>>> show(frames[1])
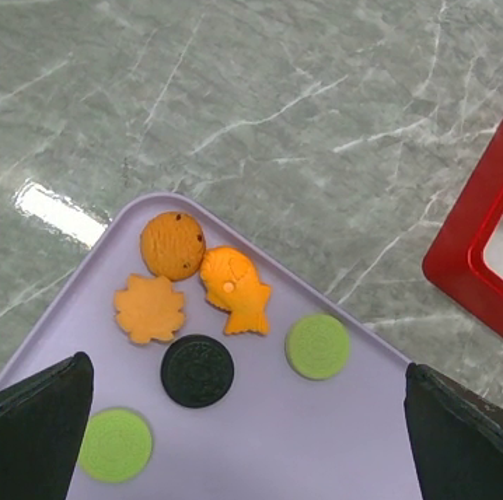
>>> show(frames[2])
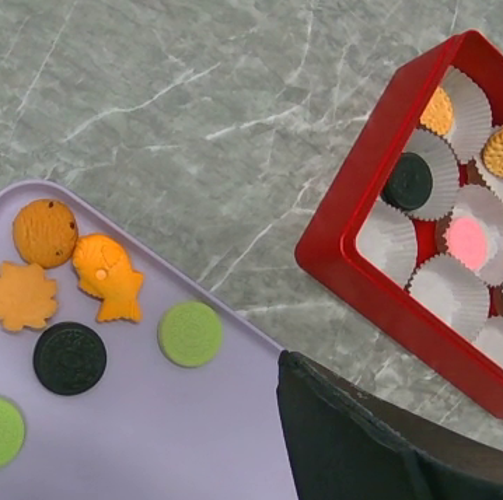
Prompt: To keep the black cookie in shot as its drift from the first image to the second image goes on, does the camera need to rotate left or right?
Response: left

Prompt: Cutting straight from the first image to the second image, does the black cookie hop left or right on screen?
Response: left

